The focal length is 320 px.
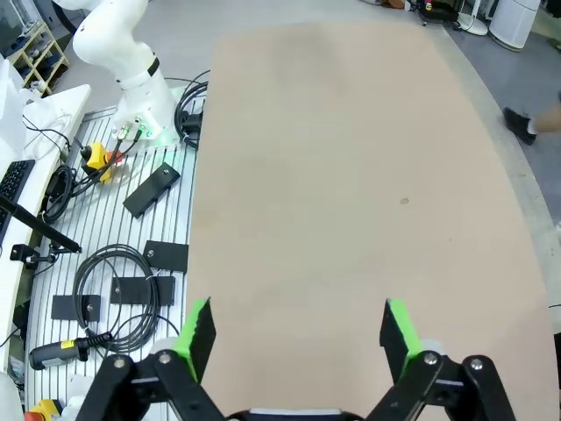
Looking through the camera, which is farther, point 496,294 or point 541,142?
point 541,142

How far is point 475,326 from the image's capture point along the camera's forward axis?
1.268 ft

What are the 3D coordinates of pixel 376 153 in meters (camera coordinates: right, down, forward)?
(0.170, -0.118, 0.533)

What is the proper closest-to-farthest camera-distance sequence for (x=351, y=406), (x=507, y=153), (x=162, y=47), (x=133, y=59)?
(x=351, y=406) < (x=133, y=59) < (x=507, y=153) < (x=162, y=47)

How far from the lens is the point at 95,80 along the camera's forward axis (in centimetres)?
216.2

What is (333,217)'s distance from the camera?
19.11 inches

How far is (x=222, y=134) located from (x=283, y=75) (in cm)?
20.7

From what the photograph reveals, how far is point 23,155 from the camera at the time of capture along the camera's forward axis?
29.72 inches

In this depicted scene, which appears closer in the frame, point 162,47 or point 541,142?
point 541,142

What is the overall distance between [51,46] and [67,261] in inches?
110.30

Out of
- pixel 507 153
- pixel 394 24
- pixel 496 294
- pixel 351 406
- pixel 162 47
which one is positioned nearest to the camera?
pixel 351 406

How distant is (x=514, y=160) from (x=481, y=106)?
453 mm

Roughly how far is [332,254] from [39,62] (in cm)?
328.7

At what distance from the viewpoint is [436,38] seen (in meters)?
2.062

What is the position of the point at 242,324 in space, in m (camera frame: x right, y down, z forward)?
(-0.055, 0.148, 0.425)

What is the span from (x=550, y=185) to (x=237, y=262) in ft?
6.576

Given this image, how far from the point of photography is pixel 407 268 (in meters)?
0.438

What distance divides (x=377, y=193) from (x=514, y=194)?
28.2 cm

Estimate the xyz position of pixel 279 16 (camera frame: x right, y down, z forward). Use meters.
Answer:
(-0.019, -1.714, 2.257)

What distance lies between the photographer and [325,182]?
514 mm

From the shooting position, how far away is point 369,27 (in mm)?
728

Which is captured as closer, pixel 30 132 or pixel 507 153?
pixel 30 132

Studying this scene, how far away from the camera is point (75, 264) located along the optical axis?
0.643 metres
